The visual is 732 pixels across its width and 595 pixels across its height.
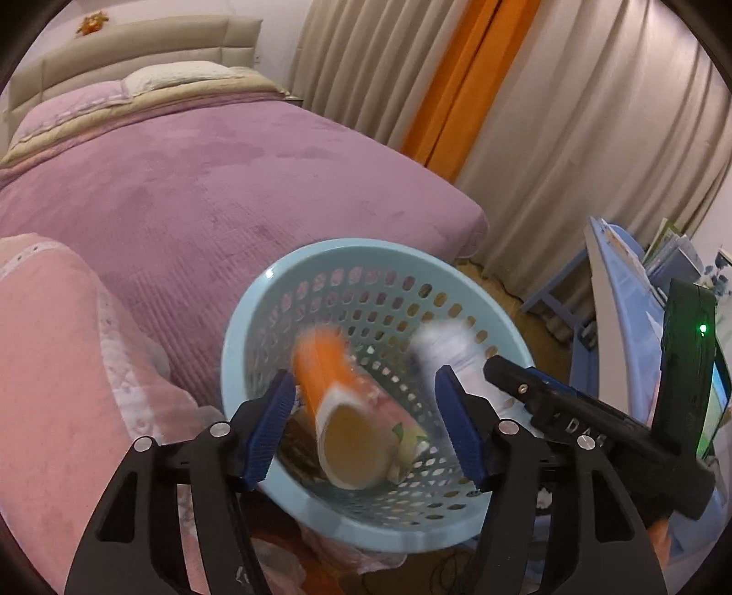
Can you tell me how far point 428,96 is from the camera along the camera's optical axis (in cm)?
131.3

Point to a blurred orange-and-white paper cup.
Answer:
(338, 412)

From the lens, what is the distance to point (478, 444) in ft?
0.231

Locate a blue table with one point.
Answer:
(617, 284)

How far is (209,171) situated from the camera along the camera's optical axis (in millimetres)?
581

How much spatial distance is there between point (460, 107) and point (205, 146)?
131.2 centimetres

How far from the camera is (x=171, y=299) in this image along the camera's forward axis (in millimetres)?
339

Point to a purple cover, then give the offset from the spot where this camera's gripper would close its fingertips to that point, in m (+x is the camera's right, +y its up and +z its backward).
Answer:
(206, 182), offset (-0.381, 0.322, -0.416)

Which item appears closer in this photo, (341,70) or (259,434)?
(259,434)

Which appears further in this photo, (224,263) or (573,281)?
(573,281)

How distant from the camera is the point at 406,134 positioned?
4.950 feet

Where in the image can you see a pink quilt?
(55,375)

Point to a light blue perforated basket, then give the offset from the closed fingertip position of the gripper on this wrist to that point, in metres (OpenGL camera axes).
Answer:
(256,320), offset (-0.075, 0.023, -0.052)

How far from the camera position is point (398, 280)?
0.987ft

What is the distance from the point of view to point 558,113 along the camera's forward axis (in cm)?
92.4

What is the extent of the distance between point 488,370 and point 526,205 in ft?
4.887

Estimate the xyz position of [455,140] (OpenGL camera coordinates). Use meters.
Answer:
(0.511, 0.933, -1.362)

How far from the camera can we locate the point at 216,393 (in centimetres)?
28.8

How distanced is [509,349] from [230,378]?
0.815 feet

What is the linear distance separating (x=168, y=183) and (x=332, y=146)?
0.596 metres

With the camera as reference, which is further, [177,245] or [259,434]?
[177,245]

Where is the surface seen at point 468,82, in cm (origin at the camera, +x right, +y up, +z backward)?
(55.9, 121.1, -111.4)
